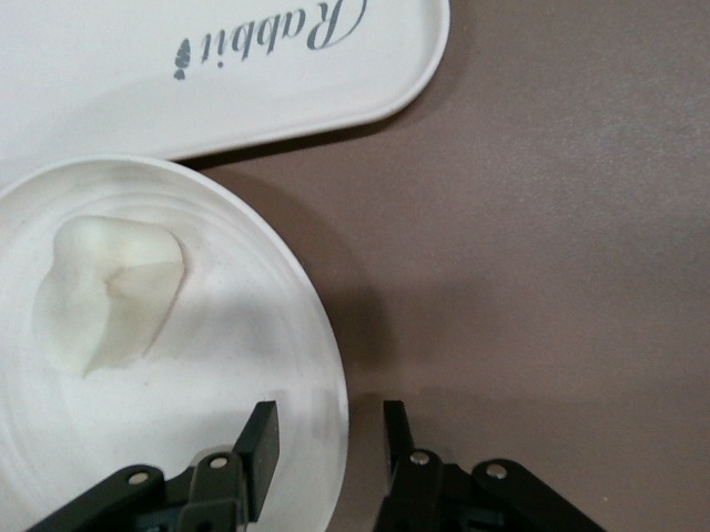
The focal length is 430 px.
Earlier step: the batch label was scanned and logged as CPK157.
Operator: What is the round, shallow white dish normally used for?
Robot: Serving or holding food
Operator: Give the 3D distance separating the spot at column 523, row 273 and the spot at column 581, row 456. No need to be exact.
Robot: About 72 millimeters.
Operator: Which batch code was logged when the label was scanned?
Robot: CPK157
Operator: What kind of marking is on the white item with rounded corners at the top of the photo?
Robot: Grey cursive-style lettering
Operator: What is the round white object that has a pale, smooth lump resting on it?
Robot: A plate
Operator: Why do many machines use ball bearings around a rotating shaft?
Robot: They reduce friction so that the shaft can turn smoothly while carrying a load.
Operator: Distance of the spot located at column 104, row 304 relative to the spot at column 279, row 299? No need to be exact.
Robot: About 73 millimeters.
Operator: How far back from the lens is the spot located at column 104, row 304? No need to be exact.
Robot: About 177 millimeters.
